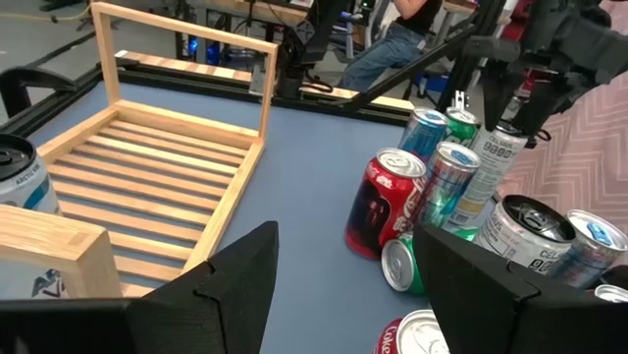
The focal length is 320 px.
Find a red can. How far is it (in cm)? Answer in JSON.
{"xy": [383, 216], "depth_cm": 34.4}
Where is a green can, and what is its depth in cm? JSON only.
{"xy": [399, 268], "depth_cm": 33.7}
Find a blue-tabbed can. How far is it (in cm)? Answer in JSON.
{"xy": [426, 129], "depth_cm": 41.7}
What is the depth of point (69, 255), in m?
0.121
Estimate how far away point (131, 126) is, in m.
0.496
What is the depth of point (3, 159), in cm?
16.6
